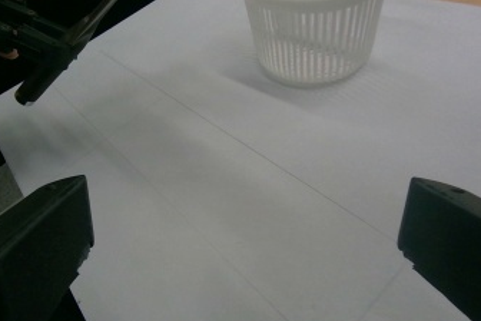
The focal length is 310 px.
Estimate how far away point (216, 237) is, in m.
0.253
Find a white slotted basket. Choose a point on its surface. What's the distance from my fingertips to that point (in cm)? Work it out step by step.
Where the fingertips would meet: pixel (240, 188), depth ≈ 11.2 cm
White slotted basket: pixel (314, 33), depth ≈ 28.0 cm
Ahead = object depth − fingertip depth = 28.0 − 11.2 = 16.8 cm
Right of the fingertips ≈ 8.0 cm
Down from the fingertips ≈ -13.0 cm
Straight-line distance = √(ahead² + right² + down²) = √(16.8² + 8.0² + (-13.0)²) = 22.7 cm
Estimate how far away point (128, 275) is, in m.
0.252
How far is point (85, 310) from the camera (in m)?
0.243
